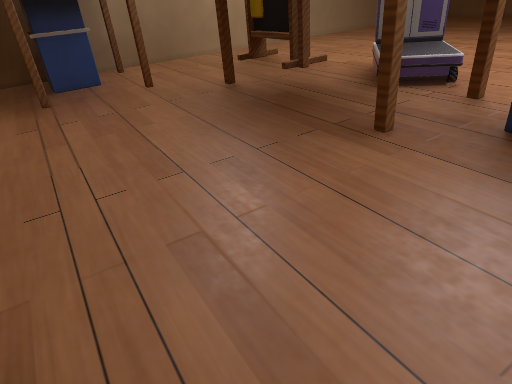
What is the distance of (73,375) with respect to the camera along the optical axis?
708 millimetres

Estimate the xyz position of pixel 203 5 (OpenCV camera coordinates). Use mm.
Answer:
(-622, -2209, 4234)

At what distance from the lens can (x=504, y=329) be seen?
0.720 m

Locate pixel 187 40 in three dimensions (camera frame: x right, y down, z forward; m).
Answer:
(-0.822, -1.817, 4.289)

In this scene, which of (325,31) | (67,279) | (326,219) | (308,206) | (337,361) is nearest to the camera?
(337,361)

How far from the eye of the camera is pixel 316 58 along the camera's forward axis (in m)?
3.353

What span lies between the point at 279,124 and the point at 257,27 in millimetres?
2210

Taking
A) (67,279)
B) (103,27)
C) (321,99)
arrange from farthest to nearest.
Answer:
(103,27), (321,99), (67,279)

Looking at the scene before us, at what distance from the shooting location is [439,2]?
260.9cm

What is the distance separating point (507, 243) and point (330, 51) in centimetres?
338.9

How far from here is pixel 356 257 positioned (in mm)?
944

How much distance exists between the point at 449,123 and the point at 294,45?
188.3 centimetres

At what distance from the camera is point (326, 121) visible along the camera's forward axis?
6.251 ft

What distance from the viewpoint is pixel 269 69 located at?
328.6 centimetres

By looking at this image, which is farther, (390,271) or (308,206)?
(308,206)

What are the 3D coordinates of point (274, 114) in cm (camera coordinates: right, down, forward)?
(10.8, -45.2, 208.6)

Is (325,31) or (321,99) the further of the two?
(325,31)

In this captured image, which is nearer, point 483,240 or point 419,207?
point 483,240

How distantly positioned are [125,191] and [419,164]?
1.142 meters

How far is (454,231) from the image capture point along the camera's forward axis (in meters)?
1.006

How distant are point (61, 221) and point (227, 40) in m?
2.009

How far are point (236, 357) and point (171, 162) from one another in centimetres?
105.0

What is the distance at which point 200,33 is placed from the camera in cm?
433.9
